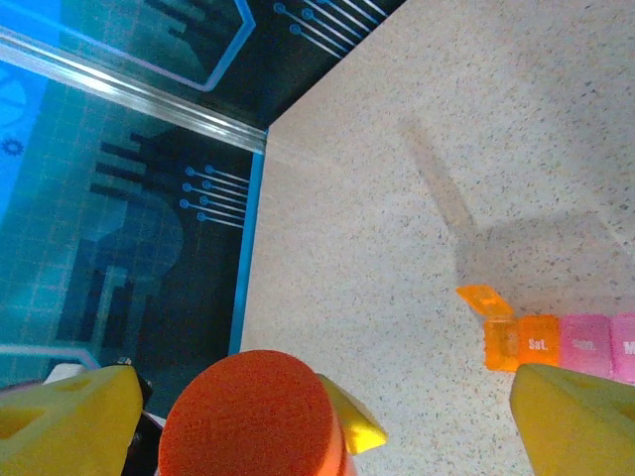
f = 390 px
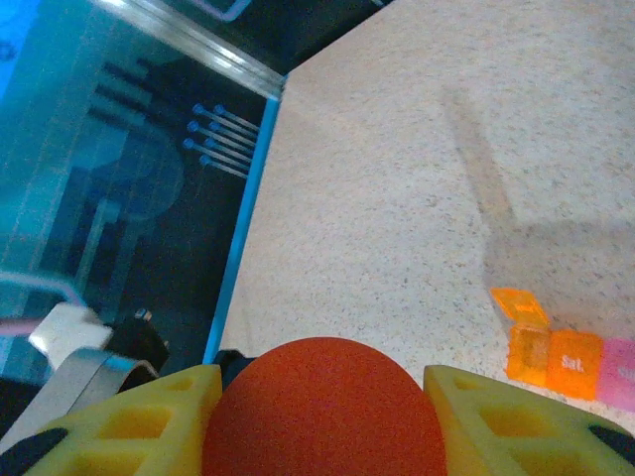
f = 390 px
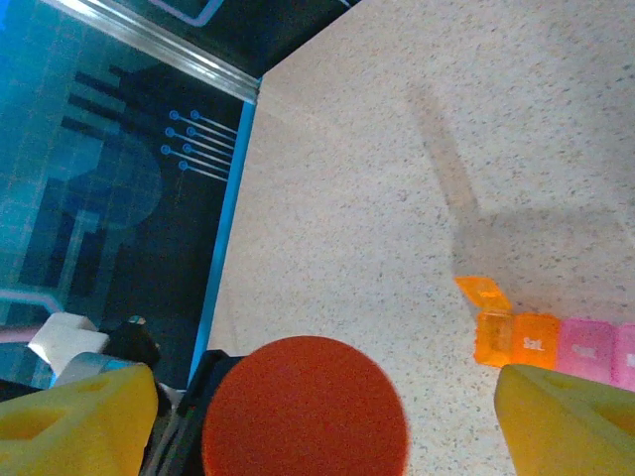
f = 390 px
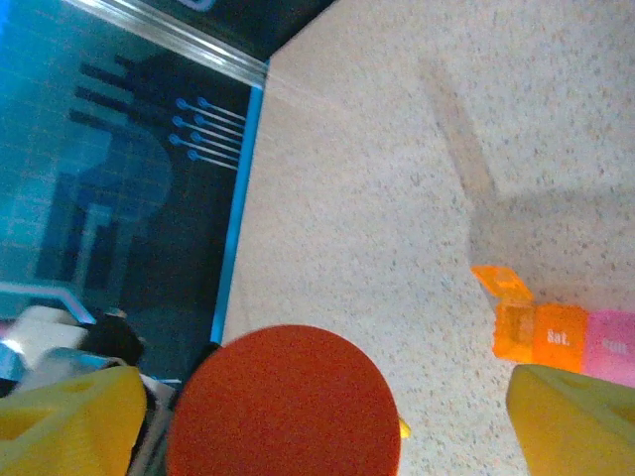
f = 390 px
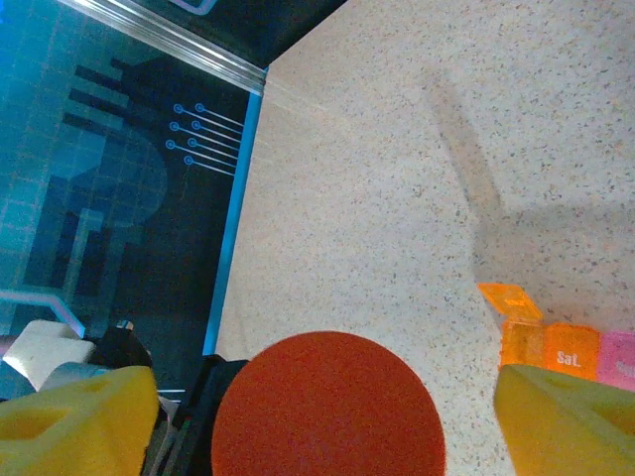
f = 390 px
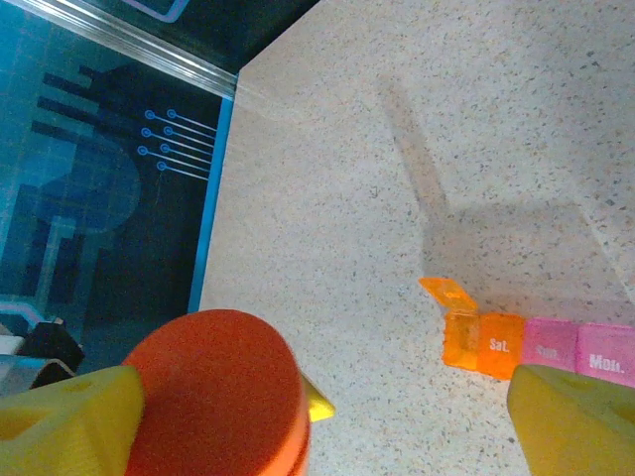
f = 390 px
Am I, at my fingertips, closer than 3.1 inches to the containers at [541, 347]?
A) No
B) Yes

A

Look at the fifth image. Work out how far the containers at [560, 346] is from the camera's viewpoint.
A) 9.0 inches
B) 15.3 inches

A

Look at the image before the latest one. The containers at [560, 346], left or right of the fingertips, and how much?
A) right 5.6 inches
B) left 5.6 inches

A

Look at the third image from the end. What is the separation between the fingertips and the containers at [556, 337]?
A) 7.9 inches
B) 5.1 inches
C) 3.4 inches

A

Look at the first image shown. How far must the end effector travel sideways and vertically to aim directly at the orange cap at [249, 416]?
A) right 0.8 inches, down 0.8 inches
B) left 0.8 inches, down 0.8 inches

B

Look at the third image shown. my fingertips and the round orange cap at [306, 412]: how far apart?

0.3 inches

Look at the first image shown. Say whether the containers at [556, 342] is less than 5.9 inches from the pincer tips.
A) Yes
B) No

B

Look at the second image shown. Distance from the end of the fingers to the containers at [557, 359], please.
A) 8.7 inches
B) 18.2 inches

A

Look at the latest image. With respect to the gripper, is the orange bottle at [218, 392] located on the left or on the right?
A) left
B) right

A

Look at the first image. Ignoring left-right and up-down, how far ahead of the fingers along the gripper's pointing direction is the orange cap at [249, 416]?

0.3 inches

